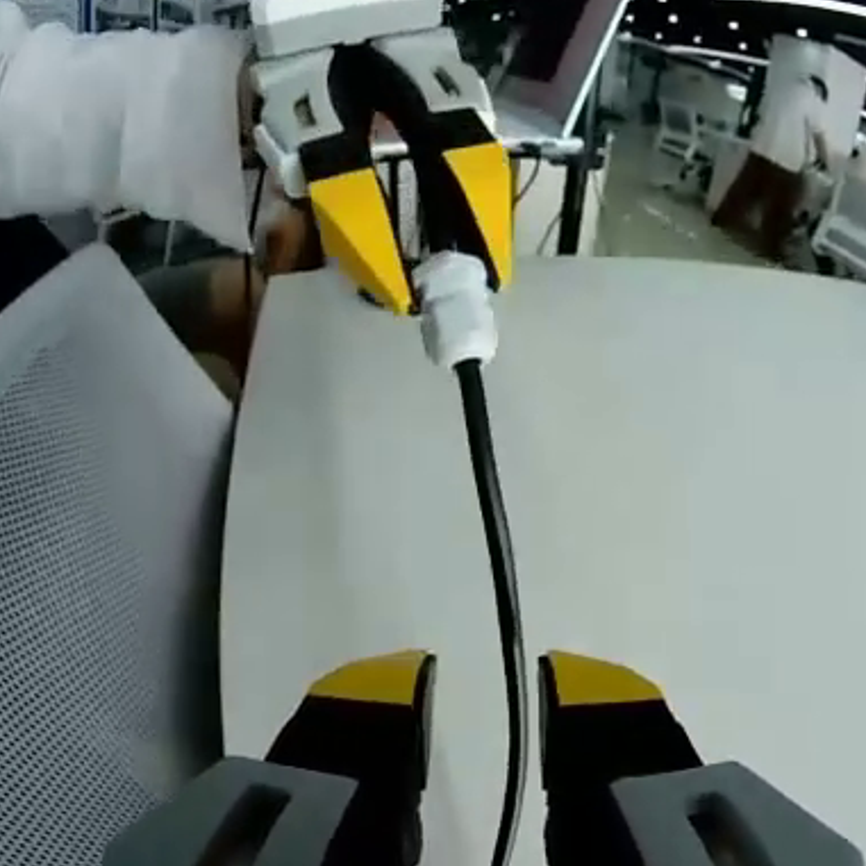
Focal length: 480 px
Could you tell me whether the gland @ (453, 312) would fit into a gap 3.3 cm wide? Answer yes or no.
Yes.
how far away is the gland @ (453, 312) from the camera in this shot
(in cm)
~12.3 cm.
